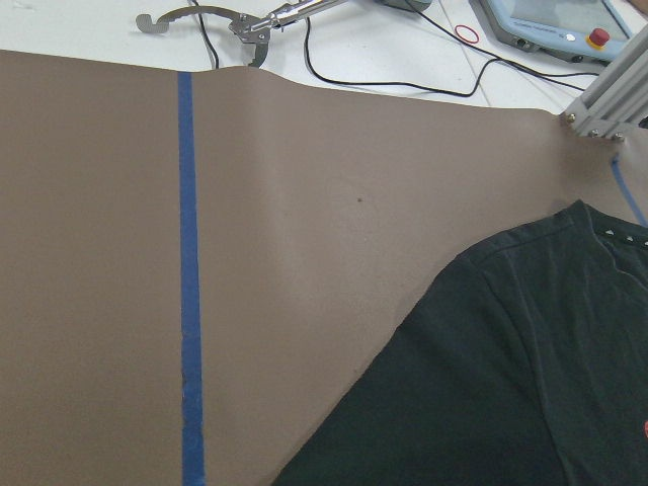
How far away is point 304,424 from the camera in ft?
0.810

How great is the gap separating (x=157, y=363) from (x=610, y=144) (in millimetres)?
467

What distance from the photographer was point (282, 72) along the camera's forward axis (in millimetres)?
559

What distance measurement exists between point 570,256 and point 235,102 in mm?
283

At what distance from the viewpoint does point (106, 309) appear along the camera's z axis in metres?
0.249

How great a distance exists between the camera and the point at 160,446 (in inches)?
8.75

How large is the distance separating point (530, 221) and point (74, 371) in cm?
33.8

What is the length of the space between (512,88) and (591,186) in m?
0.310

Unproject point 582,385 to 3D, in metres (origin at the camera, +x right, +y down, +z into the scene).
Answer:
(0.167, 0.090, 0.304)

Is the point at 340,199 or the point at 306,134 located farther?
the point at 306,134

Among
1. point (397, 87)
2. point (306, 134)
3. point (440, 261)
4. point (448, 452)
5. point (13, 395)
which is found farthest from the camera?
point (397, 87)

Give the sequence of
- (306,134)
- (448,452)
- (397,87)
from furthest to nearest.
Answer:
(397,87) → (306,134) → (448,452)

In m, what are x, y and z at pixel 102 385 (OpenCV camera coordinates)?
(-0.108, 0.068, 0.229)

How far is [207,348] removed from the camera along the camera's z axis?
0.830 ft

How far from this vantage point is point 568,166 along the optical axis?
0.437 metres

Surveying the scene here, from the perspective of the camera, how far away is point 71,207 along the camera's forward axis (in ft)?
0.897

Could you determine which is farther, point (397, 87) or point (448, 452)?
point (397, 87)

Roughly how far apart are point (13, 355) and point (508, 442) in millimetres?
264

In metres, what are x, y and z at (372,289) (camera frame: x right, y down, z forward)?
(0.031, 0.028, 0.304)

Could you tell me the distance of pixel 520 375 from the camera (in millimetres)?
291

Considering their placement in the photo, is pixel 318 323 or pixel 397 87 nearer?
pixel 318 323

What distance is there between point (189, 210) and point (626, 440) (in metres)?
0.308

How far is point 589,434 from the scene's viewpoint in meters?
0.285
